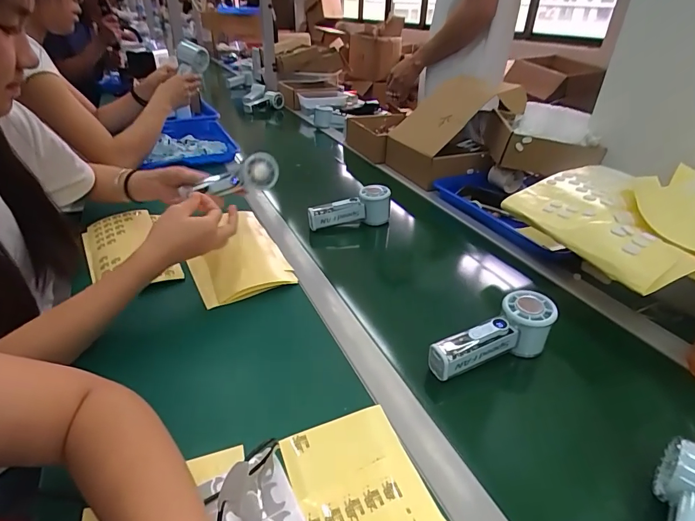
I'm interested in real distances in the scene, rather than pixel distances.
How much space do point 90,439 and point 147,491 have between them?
0.053 m

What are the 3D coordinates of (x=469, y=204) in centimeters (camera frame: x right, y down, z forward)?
(23.4, -10.8, 76.9)

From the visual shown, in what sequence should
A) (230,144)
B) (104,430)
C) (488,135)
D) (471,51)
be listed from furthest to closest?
(471,51) > (230,144) > (488,135) > (104,430)

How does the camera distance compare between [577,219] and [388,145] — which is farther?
[388,145]

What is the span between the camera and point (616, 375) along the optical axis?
591 mm

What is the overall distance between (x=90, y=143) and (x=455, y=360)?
0.825 meters

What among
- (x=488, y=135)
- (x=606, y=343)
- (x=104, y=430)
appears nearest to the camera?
(x=104, y=430)

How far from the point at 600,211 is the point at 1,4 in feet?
2.275

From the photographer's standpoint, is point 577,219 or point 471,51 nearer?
point 577,219

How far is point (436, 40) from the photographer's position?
3.841 ft

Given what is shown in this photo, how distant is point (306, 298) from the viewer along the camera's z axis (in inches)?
22.41

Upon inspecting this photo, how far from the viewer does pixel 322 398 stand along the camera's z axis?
58.9 cm

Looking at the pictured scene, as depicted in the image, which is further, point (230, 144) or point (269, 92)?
point (269, 92)

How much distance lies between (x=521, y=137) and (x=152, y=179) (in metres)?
0.671

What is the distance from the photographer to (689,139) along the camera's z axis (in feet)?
2.237

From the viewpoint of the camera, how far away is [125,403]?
0.309 meters

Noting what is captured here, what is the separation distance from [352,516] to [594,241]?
1.407 ft

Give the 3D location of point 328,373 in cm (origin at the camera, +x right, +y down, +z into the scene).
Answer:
(-2.7, 16.5, 58.6)

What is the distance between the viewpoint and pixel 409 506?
12.67 inches

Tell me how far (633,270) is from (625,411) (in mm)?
240

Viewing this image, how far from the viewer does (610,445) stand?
58.6cm

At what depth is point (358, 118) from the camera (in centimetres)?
109.9

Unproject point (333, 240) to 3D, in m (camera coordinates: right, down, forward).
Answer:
(-0.027, -0.038, 0.758)
